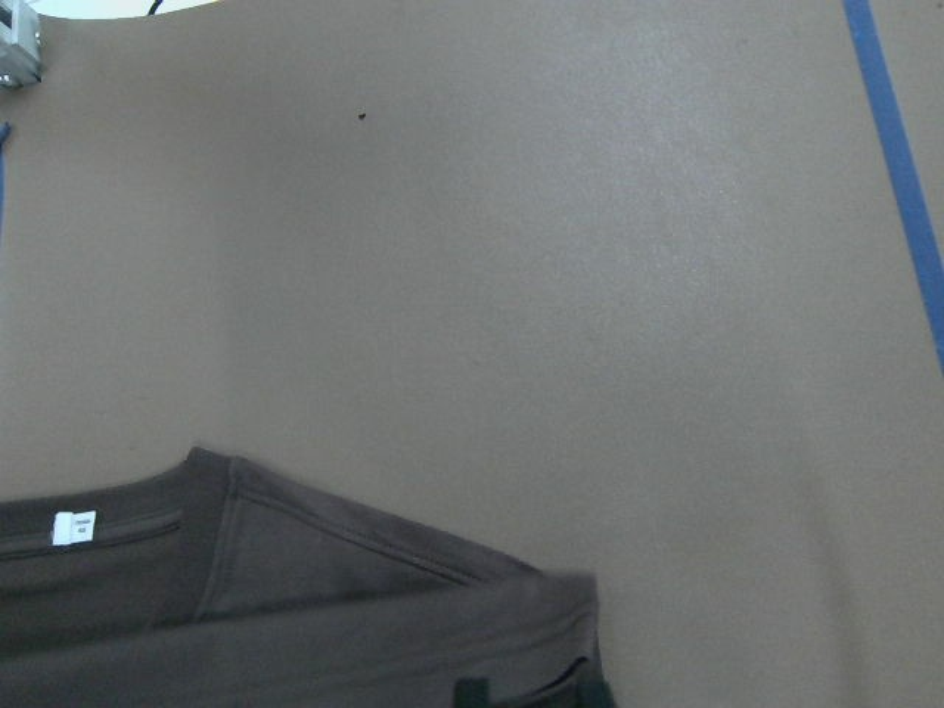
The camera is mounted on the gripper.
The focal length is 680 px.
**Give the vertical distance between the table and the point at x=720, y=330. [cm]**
It's 0.0 cm up.

